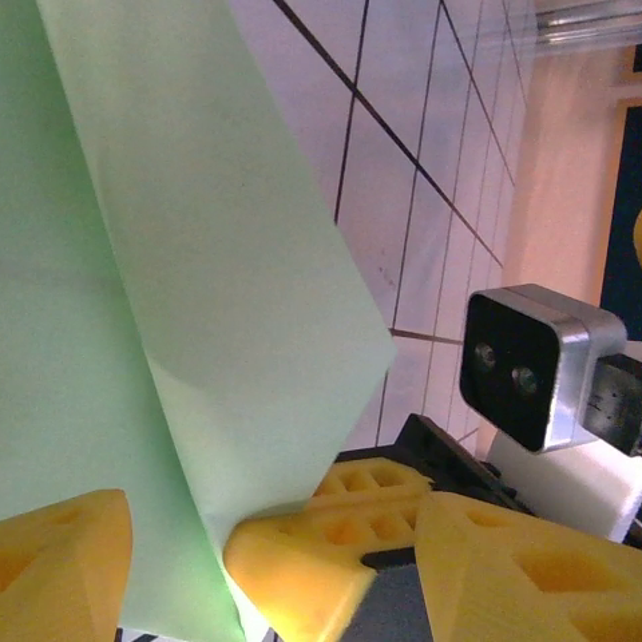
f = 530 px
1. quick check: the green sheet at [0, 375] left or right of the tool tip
left
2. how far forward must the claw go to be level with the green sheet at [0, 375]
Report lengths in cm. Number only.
2.1
